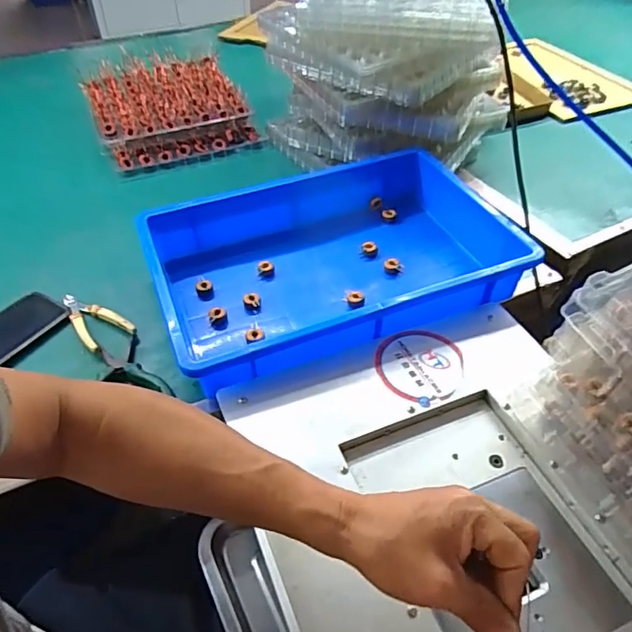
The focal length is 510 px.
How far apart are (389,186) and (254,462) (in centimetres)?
53.5

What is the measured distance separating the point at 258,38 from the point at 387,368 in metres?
1.091

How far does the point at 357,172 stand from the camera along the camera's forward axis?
0.759 meters

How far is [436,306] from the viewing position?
1.912 feet

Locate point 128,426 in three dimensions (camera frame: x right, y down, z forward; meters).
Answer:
(-0.135, 0.080, 0.364)

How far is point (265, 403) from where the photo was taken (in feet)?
1.686

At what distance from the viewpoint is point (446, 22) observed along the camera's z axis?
69.5 centimetres

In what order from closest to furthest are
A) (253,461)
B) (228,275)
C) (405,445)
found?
(253,461) → (405,445) → (228,275)

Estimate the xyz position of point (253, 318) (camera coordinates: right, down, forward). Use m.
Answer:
(-0.079, 0.003, 0.644)

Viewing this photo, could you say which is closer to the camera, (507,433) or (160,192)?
(507,433)

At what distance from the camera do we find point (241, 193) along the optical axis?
2.275 ft

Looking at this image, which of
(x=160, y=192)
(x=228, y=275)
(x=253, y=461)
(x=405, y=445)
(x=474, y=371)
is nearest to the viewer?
(x=253, y=461)

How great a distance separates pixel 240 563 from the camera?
557 millimetres

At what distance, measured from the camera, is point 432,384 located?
532 millimetres

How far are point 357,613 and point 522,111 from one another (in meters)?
0.980

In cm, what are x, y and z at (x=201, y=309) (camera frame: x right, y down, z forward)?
(-14.8, -0.8, 65.8)

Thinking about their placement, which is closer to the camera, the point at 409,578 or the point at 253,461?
the point at 409,578

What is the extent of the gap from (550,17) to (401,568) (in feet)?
5.002

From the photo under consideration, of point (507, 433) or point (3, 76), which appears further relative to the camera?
point (3, 76)

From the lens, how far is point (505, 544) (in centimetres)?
30.6

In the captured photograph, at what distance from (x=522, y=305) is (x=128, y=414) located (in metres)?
0.542

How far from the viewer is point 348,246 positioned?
2.422 ft

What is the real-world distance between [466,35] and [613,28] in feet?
3.125
